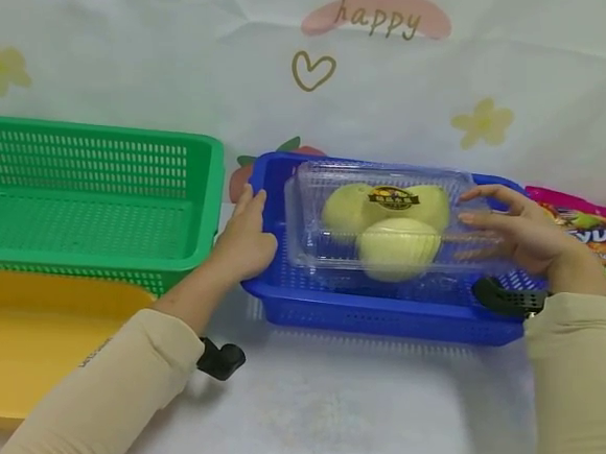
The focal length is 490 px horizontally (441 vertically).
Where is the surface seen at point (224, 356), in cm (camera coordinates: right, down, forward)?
(-7.1, 13.0, 42.7)

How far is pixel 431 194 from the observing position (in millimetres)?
570

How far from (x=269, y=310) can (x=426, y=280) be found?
18.2cm

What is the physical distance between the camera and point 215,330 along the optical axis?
0.53m

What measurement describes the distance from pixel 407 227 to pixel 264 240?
0.541 feet

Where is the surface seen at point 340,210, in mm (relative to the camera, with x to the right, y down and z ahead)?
(41, -19, 546)

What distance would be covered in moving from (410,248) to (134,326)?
302 mm

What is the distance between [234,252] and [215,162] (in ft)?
0.68

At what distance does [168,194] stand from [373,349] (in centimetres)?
36.3

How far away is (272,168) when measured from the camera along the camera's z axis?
602 millimetres

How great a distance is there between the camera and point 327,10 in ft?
1.76

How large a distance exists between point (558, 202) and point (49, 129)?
0.70m

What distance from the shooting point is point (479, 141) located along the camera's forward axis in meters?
0.67

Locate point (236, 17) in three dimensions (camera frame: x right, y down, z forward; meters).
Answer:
(-0.071, -0.242, 0.530)

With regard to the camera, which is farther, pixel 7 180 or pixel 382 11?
pixel 7 180

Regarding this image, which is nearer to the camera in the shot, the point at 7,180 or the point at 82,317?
the point at 82,317

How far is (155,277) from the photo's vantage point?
0.49 m

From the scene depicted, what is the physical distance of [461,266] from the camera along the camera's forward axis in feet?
1.74

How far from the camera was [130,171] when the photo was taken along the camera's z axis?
2.159ft

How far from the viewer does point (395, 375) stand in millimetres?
519
